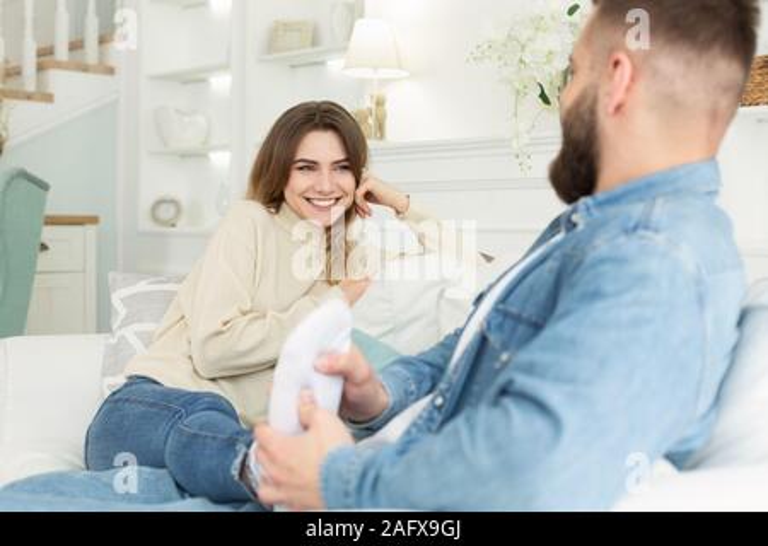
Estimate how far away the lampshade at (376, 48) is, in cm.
361.9
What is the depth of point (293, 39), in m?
4.316
